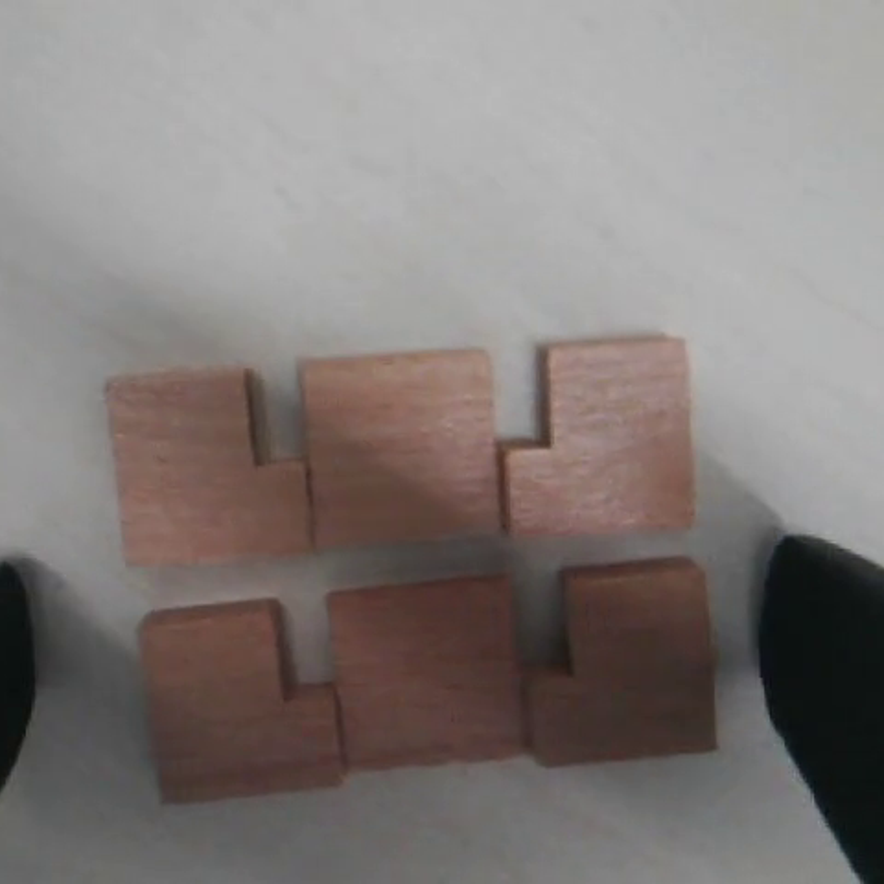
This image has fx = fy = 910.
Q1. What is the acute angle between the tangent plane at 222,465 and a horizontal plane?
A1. 0°

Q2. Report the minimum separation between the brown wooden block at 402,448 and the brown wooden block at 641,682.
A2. 1.0 centimetres

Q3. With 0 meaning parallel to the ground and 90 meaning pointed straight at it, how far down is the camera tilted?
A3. 80°

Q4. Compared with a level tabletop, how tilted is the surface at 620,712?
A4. 4°

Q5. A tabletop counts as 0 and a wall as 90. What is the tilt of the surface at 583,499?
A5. 1°

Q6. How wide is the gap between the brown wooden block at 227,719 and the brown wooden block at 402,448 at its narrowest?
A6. 1.0 centimetres

